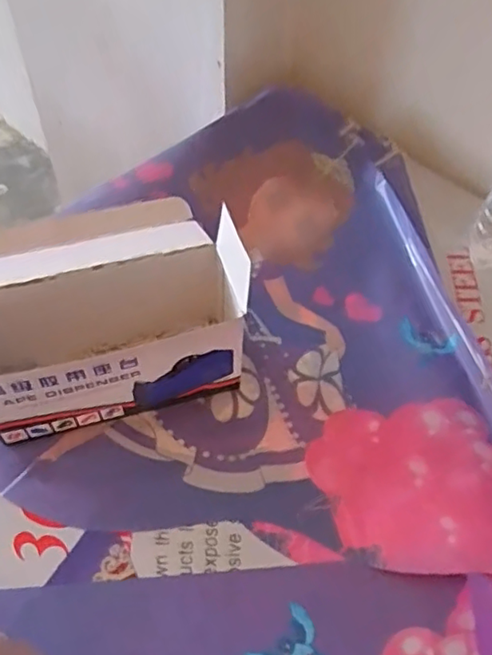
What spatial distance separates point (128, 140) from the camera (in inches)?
43.85

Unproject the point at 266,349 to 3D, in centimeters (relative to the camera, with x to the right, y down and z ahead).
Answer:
(1.8, 2.2, 55.0)

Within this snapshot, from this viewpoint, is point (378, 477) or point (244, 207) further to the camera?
point (244, 207)

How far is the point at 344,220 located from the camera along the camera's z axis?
0.64 meters

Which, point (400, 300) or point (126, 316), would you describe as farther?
point (400, 300)

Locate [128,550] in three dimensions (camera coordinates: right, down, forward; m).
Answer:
(-0.091, 0.172, 0.433)

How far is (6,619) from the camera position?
1.298 ft

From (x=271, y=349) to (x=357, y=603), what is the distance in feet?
0.77

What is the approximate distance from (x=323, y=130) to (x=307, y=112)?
0.078ft

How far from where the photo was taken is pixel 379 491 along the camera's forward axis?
1.509 ft

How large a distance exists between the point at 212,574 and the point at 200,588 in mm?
15

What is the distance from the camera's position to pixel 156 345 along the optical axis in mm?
437

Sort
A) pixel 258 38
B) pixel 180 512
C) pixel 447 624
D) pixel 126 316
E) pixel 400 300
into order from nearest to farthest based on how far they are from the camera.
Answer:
1. pixel 447 624
2. pixel 180 512
3. pixel 126 316
4. pixel 400 300
5. pixel 258 38

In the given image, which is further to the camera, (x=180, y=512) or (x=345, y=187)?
(x=345, y=187)

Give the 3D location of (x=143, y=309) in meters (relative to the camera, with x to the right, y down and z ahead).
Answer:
(-0.088, -0.012, 0.518)

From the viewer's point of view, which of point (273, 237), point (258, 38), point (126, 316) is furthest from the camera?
point (258, 38)

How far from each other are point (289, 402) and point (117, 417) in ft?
0.49

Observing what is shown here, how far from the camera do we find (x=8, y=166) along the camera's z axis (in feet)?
4.53

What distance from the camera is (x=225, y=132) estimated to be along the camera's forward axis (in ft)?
2.16

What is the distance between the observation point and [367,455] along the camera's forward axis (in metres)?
0.48

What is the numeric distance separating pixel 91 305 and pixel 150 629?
0.26 meters

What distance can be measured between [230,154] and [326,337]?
0.736 feet

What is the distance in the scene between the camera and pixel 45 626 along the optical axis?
0.39 m
